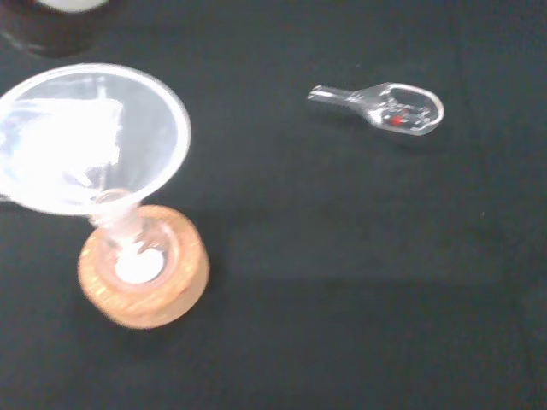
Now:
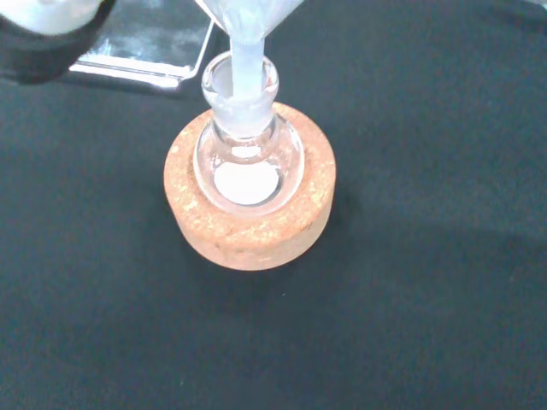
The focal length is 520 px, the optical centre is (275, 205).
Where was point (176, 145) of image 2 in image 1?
[87, 249]
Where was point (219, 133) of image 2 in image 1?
[110, 240]
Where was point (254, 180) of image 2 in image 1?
[142, 265]
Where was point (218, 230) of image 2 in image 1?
[122, 304]
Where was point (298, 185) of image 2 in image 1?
[176, 262]
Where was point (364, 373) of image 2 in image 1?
[238, 385]
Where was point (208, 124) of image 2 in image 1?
[105, 232]
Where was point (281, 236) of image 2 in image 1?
[166, 300]
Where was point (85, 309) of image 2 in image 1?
[38, 376]
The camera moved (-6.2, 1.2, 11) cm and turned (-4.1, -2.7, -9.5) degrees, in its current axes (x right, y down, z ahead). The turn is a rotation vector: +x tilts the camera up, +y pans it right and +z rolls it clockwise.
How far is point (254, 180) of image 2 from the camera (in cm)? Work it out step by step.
In image 1: (142, 265)
Lens distortion: small
Without the rotation = (142, 265) rotated by (4.1, 2.7, 9.5) degrees = (163, 207)
Shift in x = 163 - 254 = -91 px
Pixels from centre = 163 - 275 = -112 px
Depth = (focal length · move right - pixels from centre · move ahead) / shift = (520 · (-6.2) - (-112) · 11) / (-91) = (-3224 - (-1232)) / (-91) = -1992 / (-91) = 21.9 cm
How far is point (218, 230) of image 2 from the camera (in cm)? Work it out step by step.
In image 1: (122, 304)
Lens distortion: small
Without the rotation = (122, 304) rotated by (4.1, 2.7, 9.5) degrees = (139, 241)
Shift in x = 139 - 218 = -79 px
Pixels from centre = 139 - 275 = -136 px
Depth = (focal length · move right - pixels from centre · move ahead) / shift = (520 · (-6.2) - (-136) · 11) / (-79) = (-3224 - (-1496)) / (-79) = -1728 / (-79) = 21.9 cm
